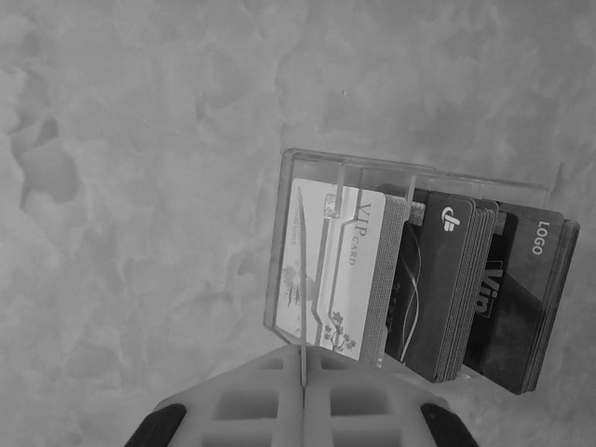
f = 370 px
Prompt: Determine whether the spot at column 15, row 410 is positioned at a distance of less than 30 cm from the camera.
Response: yes

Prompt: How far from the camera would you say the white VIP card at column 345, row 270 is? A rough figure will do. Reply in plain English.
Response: It's about 18 cm away.

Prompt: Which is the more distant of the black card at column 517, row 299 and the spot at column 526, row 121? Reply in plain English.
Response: The spot at column 526, row 121 is deeper.

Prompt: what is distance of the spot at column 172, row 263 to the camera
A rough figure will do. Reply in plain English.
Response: About 20 cm from the camera.

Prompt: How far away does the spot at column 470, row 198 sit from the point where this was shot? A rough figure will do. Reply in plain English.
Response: It's about 16 cm away.

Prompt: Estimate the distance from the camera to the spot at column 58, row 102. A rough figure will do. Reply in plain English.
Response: Estimated at 17 cm.

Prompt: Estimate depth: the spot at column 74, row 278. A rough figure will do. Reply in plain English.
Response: It's about 19 cm away.

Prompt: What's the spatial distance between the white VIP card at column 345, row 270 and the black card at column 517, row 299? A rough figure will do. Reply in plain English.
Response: Best guess: 8 cm.

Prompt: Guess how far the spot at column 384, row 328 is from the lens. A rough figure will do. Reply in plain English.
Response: Looks like 18 cm.

